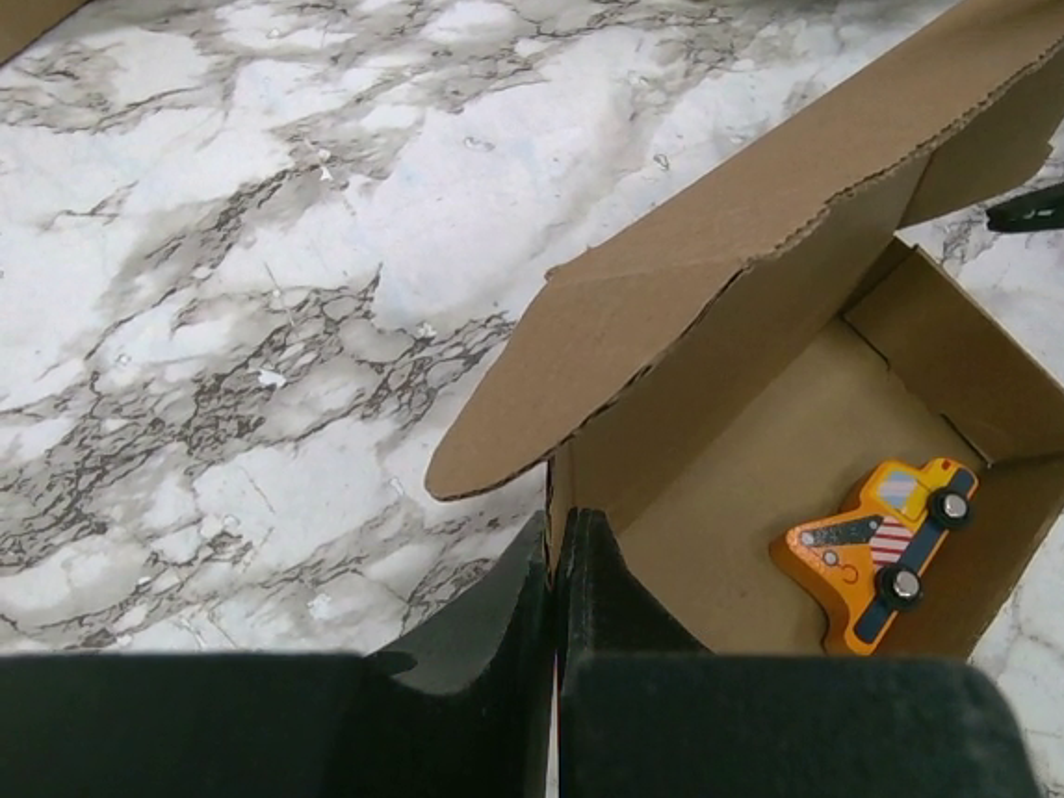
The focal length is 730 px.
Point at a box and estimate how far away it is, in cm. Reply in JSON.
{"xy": [836, 333], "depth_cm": 30.2}
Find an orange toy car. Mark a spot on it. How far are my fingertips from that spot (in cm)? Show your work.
Where the fingertips would meet: pixel (565, 527), depth ≈ 14.9 cm
Orange toy car: pixel (860, 561), depth ≈ 24.8 cm
Forward = object depth - fingertip depth = 24.8 - 14.9 = 9.9 cm
Right of the fingertips ≈ 9.6 cm
Down from the fingertips ≈ 2.4 cm
Total distance = √(forward² + right² + down²) = √(9.9² + 9.6² + 2.4²) = 14.0 cm
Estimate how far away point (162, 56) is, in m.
0.277
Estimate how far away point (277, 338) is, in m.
0.252
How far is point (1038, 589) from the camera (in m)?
0.290
